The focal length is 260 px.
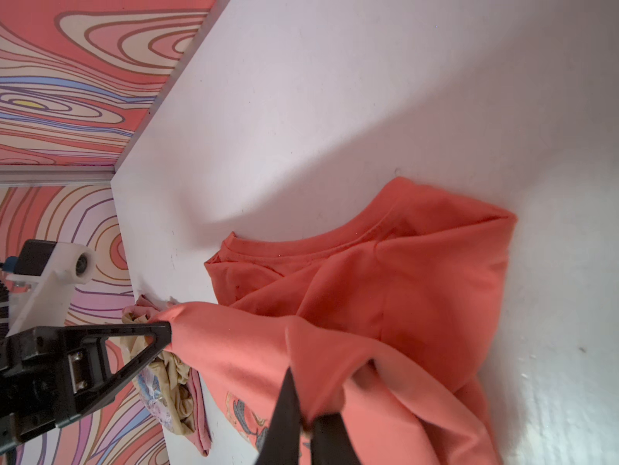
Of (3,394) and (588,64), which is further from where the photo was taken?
(3,394)

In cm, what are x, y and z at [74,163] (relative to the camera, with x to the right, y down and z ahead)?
(-54.1, -14.9, 58.3)

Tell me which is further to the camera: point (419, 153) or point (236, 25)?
point (236, 25)

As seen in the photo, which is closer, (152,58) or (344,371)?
(344,371)

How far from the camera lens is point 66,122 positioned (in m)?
0.424

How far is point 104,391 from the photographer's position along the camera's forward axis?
215 mm

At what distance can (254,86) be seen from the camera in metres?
0.222

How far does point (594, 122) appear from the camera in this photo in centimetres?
9.9

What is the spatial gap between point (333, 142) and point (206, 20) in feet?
0.760

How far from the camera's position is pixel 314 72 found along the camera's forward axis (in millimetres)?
178

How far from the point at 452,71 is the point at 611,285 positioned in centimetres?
10.5

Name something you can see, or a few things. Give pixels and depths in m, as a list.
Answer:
- t-shirt (426,290): 0.132 m

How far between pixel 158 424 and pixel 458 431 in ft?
2.735

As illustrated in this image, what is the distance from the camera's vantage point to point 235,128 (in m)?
0.249

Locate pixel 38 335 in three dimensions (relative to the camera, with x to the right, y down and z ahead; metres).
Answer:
(-0.208, 0.074, 0.194)

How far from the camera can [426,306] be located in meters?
0.133

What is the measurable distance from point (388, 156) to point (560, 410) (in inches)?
5.36

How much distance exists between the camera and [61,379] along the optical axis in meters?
0.204
